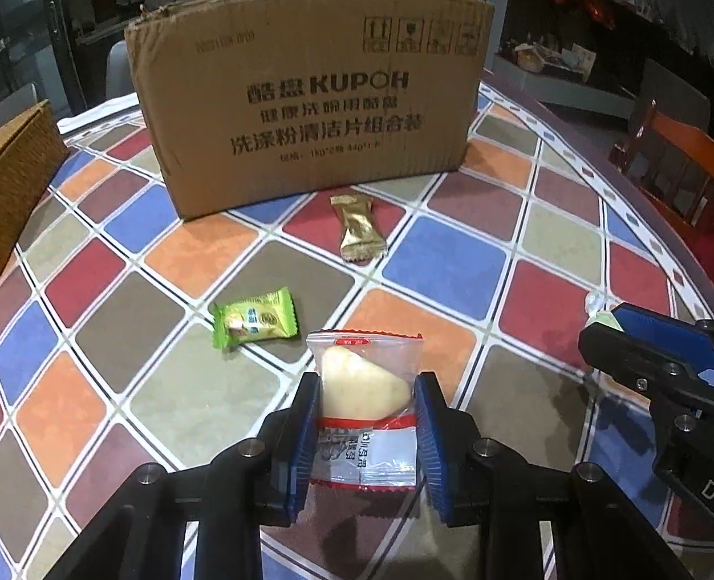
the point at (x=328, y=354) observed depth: 12.1 cm
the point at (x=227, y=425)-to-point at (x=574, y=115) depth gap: 192.3 cm
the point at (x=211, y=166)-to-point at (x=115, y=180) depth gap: 7.6 cm
